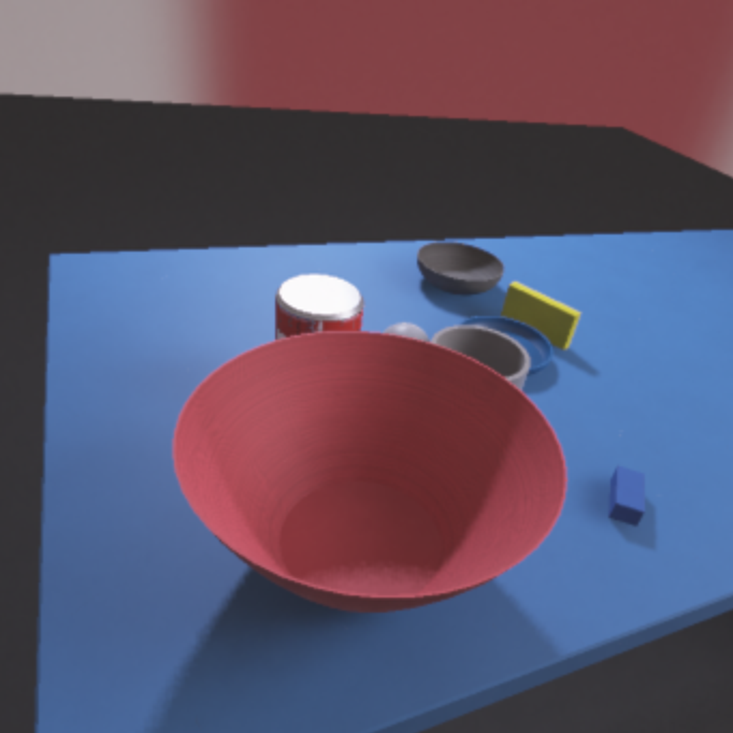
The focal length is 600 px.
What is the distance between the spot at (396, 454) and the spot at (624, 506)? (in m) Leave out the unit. 0.191
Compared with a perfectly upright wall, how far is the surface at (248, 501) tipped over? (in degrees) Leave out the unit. 33
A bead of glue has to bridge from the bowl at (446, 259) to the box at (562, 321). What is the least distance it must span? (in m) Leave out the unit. 0.033
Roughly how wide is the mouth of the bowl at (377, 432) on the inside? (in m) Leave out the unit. 0.239
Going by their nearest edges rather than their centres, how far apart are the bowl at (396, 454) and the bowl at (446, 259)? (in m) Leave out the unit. 0.291
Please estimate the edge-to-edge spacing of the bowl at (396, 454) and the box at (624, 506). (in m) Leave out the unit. 0.119
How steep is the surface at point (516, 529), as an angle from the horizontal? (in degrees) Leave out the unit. 61
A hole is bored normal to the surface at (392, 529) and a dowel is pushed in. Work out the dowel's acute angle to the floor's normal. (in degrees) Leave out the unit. 0
